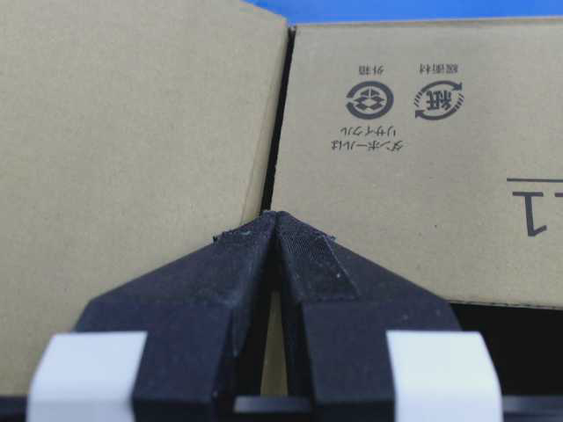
### which of pixel <377, 141> and pixel <510, 288> does the camera see from farther away
Return JSON.
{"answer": "pixel <377, 141>"}

### What's the z-distance of pixel <393, 370> from the camera (cm)? Round it. Return JSON.
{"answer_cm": 7}

### How much distance separates the camera from pixel <348, 207> (cm)? Round it. Return JSON.
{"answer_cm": 16}

### Pixel <463, 380> is how far from the camera (cm)? Round it. Return JSON.
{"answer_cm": 7}

### Which of pixel <108, 356> and pixel <498, 120> is the camera farther from? Return JSON.
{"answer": "pixel <498, 120>"}

### Estimate, in the real 3D scene, the distance from pixel <463, 380> to pixel <377, 141>. Report lengths in cm. Round it. Return JSON.
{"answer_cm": 10}

